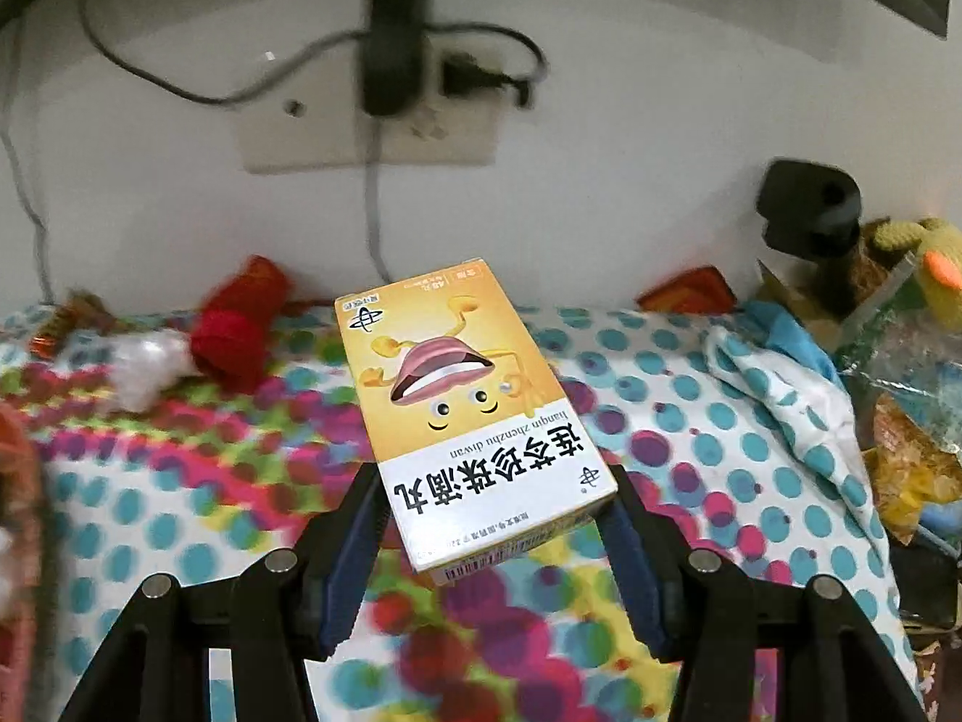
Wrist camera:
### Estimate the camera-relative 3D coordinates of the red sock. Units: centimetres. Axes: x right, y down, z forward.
(-16.0, -1.7, 24.4)

